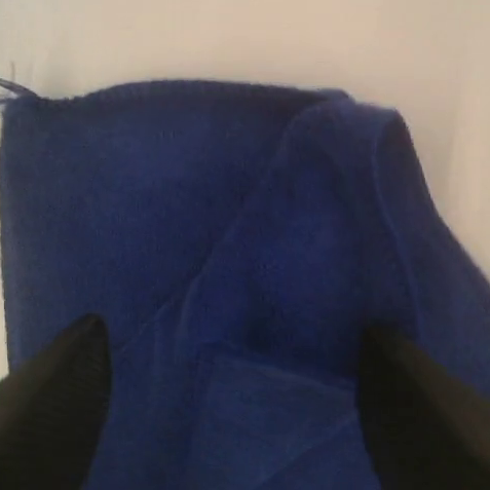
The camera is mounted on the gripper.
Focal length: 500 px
| lateral move to align with the towel at [214, 224] | 6 mm left |
| the towel at [214, 224] forward offset from the fingertips along the gripper's pointing direction | 85 mm |
